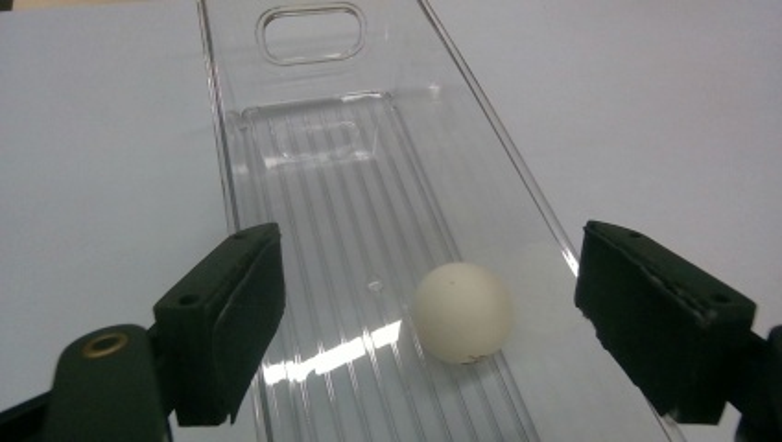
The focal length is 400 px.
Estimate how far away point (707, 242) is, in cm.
22.5
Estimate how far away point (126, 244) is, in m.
0.189
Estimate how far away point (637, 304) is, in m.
0.077
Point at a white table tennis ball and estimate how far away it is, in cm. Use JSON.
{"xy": [463, 308], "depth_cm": 14.8}
